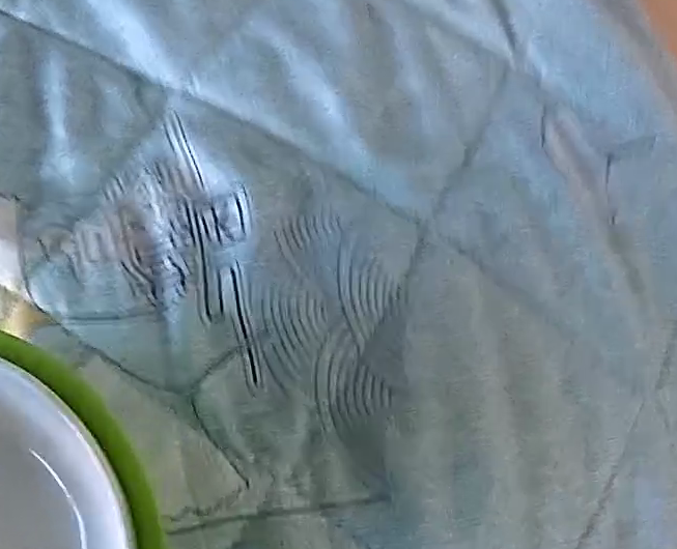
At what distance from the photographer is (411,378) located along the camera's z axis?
20.8 cm

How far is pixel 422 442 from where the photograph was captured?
0.201m

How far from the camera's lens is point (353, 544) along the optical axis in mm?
187

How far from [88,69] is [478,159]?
0.506 feet

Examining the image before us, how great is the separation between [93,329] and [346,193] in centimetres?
10.0

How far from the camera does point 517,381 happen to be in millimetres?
214

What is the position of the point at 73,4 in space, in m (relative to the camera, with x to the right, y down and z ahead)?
(-0.104, -0.122, 0.242)

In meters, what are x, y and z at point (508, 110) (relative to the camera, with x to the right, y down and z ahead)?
(0.074, -0.070, 0.258)

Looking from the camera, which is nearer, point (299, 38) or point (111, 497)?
point (111, 497)

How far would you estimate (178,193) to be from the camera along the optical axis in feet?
0.711

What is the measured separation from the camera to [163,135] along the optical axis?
8.84 inches

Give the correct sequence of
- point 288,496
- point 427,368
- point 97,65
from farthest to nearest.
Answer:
point 97,65 > point 427,368 > point 288,496

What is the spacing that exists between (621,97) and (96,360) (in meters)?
0.246

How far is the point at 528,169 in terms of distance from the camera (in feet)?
0.814

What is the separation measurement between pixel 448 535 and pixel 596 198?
0.477 ft

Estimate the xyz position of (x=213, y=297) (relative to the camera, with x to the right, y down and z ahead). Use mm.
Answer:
(-41, 8, 206)

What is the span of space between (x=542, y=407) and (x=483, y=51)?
152 millimetres

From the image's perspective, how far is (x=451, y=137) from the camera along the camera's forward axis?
0.247m

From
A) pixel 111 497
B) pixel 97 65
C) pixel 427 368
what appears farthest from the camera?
pixel 97 65

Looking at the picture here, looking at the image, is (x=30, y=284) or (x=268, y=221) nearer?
(x=30, y=284)

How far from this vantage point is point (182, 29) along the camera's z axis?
0.800ft

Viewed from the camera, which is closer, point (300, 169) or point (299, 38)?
point (300, 169)

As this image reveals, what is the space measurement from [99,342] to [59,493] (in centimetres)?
6.0
